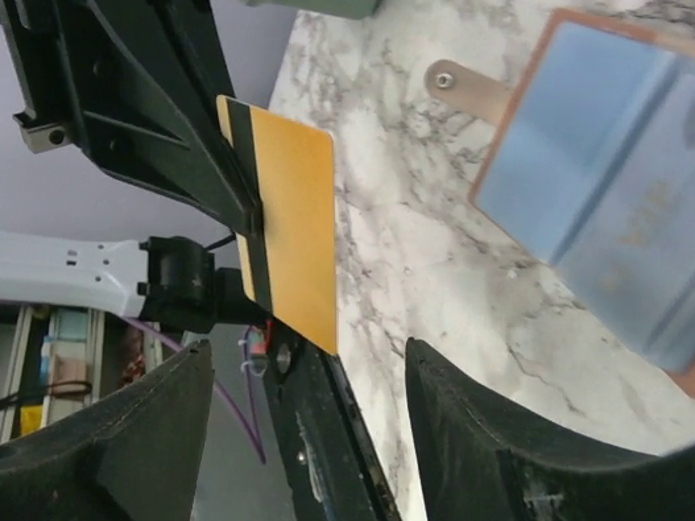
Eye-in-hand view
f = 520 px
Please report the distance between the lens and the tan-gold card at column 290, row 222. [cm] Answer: 16.6 cm.
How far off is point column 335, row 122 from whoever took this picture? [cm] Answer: 49.3 cm.
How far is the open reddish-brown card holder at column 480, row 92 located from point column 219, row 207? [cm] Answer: 18.1 cm.
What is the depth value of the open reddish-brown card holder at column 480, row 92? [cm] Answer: 29.5 cm.
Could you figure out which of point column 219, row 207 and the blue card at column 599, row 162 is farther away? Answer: The blue card at column 599, row 162.
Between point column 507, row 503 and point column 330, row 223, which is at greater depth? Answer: Point column 330, row 223.
